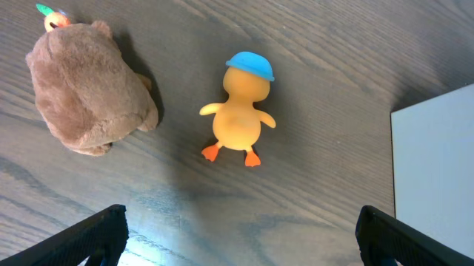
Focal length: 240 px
### From the camera's view, the space between the brown plush near <96, 104> and the blue cap near <246, 61> lies on which side of the brown plush near <96, 104>, left or right?
right

### Suppose someone rolled the brown plush near <96, 104> directly at the blue cap near <246, 61>. Would it head toward the left or right of the photo?
right

### Turn the image a quarter turn counterclockwise. Which of the blue cap near <246, 61> or the brown plush near <96, 104> would then be further right?
the brown plush

